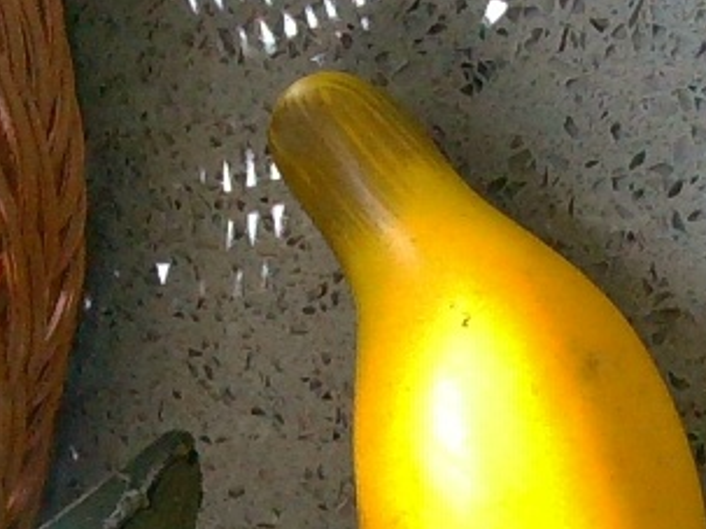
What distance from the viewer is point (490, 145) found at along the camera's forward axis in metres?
0.119

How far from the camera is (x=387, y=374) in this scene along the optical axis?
3.88 inches

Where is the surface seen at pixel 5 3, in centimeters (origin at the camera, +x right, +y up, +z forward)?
(-4.9, 3.7, 14.1)

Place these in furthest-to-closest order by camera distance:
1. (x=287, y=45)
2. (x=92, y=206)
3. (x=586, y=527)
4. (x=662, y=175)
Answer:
(x=92, y=206), (x=287, y=45), (x=662, y=175), (x=586, y=527)

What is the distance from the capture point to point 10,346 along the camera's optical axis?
0.476ft

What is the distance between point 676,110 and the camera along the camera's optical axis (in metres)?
0.105

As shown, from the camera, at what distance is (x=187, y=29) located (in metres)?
0.145

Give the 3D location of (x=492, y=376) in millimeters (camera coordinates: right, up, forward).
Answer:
(14, -11, 90)

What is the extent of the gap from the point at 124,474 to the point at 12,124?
0.066 m

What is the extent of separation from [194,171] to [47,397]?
4.4 cm

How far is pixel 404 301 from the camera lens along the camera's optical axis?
99 millimetres

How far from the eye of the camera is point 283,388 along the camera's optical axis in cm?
14.3

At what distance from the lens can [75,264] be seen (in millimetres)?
153

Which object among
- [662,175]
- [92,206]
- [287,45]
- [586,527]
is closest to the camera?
[586,527]

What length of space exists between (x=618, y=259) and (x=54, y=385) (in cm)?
9.4

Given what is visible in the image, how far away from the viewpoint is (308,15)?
0.434 feet

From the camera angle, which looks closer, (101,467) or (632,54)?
(632,54)

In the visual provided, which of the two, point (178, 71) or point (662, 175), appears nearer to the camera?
point (662, 175)

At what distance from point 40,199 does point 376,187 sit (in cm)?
6.2

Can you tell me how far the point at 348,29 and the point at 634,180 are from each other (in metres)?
0.046

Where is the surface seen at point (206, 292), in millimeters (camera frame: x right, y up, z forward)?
(-22, -4, 149)

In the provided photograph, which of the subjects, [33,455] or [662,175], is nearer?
[662,175]

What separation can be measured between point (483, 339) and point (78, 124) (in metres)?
0.087
